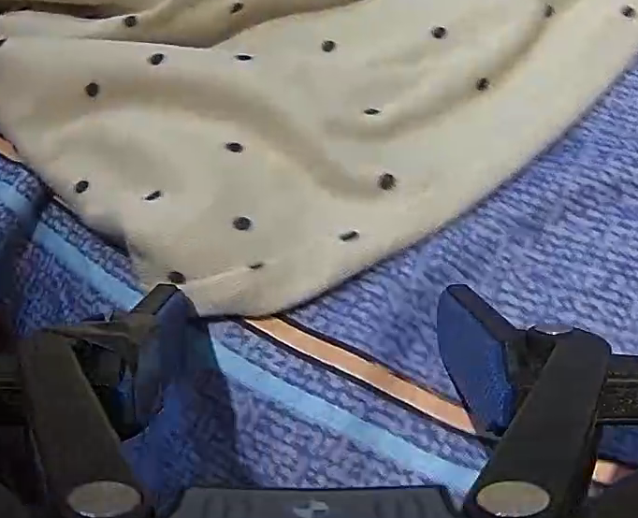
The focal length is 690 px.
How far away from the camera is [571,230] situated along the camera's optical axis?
0.140 metres

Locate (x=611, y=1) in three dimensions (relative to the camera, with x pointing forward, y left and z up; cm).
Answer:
(16.3, -7.7, 6.5)

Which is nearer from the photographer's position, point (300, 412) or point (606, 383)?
point (606, 383)

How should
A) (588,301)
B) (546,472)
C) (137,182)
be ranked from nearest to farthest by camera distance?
(546,472) < (588,301) < (137,182)

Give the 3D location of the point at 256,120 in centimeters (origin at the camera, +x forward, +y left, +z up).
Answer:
(16.7, 1.5, 3.3)

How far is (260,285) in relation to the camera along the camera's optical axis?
14.4 centimetres

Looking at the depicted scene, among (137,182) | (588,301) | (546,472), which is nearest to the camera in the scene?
(546,472)

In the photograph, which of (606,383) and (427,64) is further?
(427,64)

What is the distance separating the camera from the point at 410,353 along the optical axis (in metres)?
0.139

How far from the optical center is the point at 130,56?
180mm

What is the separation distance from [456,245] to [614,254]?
1.31 inches

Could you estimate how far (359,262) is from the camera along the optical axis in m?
0.148

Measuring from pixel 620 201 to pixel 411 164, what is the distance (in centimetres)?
4.8

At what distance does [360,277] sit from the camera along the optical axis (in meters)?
0.149

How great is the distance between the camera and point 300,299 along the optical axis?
0.146 m

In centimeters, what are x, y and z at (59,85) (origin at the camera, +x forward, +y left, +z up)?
(18.1, 7.2, 4.6)

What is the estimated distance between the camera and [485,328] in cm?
10.3

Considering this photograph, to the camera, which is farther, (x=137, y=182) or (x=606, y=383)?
(x=137, y=182)

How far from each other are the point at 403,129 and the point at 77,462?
0.381ft

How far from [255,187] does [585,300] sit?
0.251ft

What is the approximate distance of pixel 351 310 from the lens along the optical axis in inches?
5.74

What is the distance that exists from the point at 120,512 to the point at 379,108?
12.4 cm
